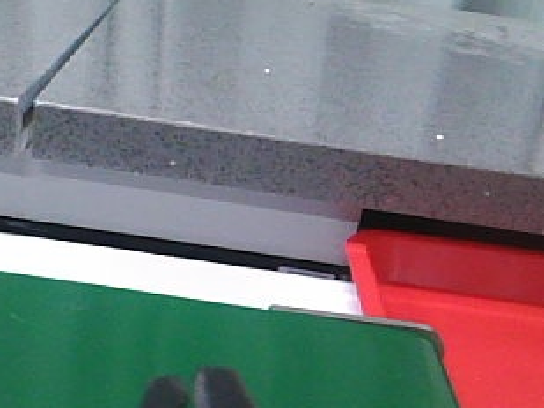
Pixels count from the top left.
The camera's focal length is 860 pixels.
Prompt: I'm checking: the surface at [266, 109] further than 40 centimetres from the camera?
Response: Yes.

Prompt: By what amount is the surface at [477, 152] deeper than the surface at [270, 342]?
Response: Approx. 20.0 centimetres.

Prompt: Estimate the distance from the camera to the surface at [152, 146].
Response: Approx. 53.2 centimetres.

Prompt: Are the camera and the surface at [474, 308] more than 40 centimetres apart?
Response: Yes.

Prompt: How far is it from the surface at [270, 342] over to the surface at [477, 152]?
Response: Approx. 25.5 centimetres.

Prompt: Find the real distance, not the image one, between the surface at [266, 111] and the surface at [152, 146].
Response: Approx. 8.9 centimetres.

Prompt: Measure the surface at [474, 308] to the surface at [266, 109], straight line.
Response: Approx. 18.6 centimetres.

